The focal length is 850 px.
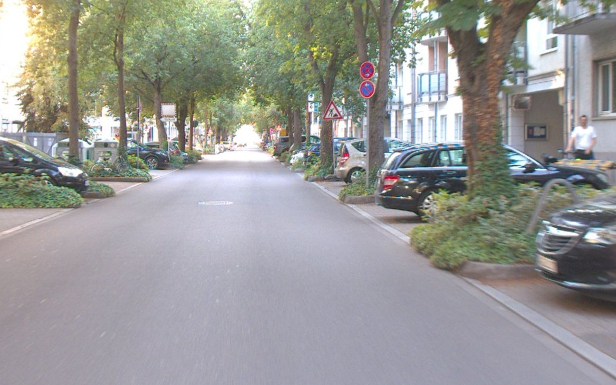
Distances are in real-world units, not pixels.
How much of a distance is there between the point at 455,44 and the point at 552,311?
4686 millimetres

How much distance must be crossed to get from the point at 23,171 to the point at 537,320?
647 inches

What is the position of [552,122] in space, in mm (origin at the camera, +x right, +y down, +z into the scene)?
(8583, -2360, 30221)

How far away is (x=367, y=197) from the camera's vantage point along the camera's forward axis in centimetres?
2105

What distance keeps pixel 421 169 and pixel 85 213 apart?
761 centimetres

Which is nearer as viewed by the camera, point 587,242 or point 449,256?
point 587,242

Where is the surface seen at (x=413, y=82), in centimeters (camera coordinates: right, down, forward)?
(580, -581, 4694)

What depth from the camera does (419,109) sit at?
4605cm

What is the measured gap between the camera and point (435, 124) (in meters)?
41.6

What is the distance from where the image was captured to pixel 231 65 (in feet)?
167

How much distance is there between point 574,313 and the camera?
25.4ft

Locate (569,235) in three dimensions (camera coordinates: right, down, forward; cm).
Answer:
(237, 37, 787)

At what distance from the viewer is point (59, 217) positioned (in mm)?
17716

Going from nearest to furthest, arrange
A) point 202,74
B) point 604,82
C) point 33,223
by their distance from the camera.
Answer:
point 33,223, point 604,82, point 202,74

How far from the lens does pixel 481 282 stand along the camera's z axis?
9.45 metres

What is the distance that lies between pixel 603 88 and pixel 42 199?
48.1 feet

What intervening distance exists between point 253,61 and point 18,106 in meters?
31.6

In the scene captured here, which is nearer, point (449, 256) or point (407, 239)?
point (449, 256)

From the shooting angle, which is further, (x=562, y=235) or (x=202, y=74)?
(x=202, y=74)

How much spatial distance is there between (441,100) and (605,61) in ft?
56.8

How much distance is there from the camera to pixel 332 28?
32.5m

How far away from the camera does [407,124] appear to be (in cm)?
4952

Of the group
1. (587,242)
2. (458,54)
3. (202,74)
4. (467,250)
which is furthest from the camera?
(202,74)
